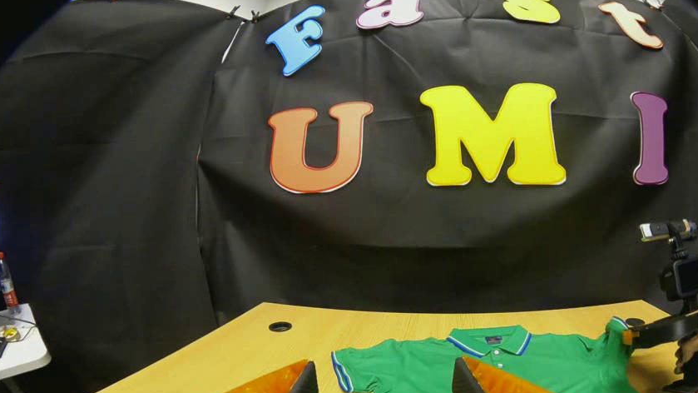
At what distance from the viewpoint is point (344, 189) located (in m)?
0.657

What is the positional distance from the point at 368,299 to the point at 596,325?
54.7 cm

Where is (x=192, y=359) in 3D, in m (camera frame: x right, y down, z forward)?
(-0.301, 0.303, 0.332)

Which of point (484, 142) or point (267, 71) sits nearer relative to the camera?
point (484, 142)

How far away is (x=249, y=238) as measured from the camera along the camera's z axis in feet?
2.374

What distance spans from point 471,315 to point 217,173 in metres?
0.804

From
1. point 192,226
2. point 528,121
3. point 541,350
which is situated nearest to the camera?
point 541,350

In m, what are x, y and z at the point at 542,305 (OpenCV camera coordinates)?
(0.465, 0.285, 0.467)

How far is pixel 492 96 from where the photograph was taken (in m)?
0.541

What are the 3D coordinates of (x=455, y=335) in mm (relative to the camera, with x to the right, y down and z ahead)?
(184, 274, 381)

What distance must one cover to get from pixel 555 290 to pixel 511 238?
19.8cm

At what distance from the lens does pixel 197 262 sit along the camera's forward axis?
26.94 inches

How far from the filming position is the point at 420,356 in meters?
0.330

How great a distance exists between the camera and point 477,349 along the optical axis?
1.054 ft

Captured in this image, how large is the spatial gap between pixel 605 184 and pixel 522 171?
231 mm

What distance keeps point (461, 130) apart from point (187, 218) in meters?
0.782

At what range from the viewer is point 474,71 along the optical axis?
558 mm

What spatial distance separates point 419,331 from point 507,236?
1.017 feet

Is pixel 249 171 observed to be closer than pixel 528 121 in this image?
No

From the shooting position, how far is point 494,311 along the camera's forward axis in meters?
0.509

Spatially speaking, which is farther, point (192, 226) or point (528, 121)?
point (192, 226)

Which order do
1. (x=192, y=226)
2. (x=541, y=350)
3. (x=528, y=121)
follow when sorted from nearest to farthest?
(x=541, y=350), (x=528, y=121), (x=192, y=226)

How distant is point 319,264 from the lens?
0.662 metres
